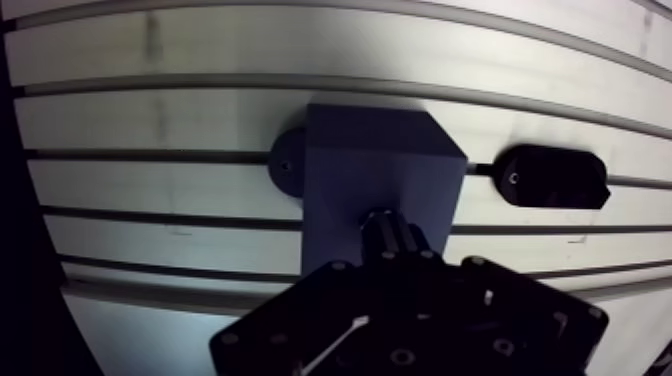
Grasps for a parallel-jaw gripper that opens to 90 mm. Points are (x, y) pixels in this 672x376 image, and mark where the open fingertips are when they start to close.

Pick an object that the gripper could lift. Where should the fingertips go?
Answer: [[556, 215], [569, 132]]

